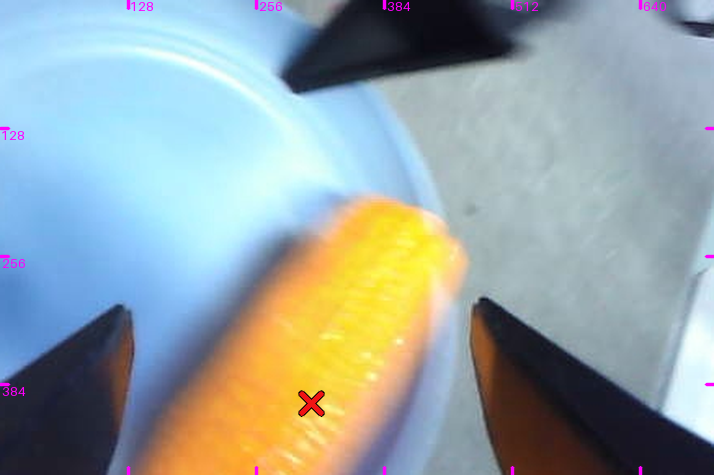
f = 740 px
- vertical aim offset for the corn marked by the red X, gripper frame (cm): down: 8
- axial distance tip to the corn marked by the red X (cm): 8
